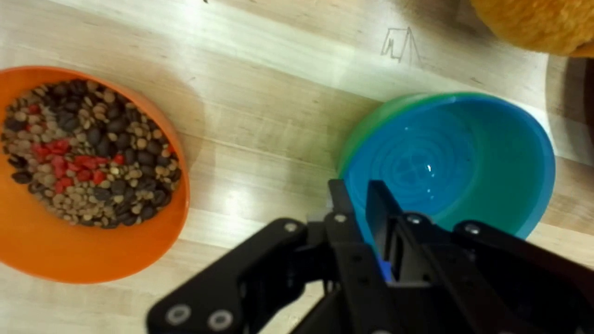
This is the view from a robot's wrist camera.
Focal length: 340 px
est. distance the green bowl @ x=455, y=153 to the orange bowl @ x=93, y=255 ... 23.8 cm
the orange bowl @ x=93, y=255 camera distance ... 20.4 cm
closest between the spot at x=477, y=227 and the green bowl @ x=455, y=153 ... The spot at x=477, y=227
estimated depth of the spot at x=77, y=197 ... 20.0 cm
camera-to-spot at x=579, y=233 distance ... 27.5 cm
